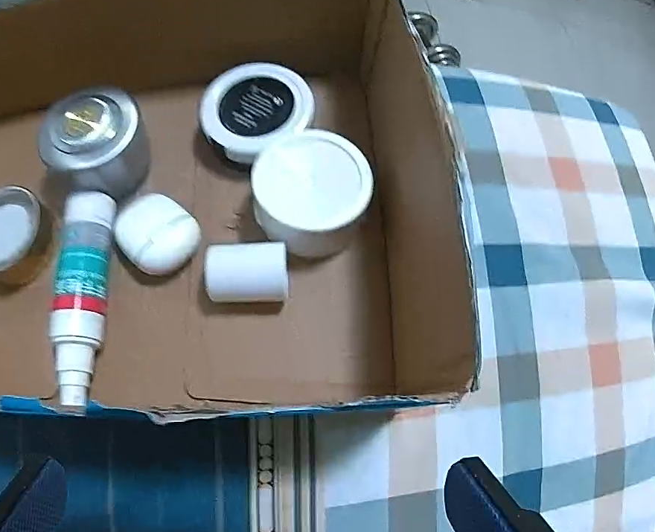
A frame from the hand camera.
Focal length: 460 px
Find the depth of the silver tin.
240 millimeters
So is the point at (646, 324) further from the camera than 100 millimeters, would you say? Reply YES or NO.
YES
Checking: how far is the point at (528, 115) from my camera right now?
330 millimeters
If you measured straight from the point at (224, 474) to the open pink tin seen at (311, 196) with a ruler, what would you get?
I can't spot any open pink tin.
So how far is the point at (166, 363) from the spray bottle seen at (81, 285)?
66 millimeters
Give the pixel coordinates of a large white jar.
(312, 192)
